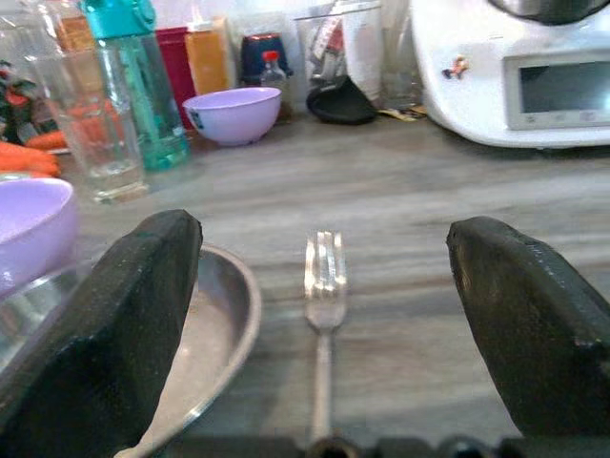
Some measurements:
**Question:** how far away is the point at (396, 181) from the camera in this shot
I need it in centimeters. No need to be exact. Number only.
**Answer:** 38

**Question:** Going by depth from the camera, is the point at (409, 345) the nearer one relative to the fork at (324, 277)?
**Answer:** yes

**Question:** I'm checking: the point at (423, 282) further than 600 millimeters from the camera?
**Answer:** no

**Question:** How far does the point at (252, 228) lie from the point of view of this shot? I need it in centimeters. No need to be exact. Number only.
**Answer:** 33

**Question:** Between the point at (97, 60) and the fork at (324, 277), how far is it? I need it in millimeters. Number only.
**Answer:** 308

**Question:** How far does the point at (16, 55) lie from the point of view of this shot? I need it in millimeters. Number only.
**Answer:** 669

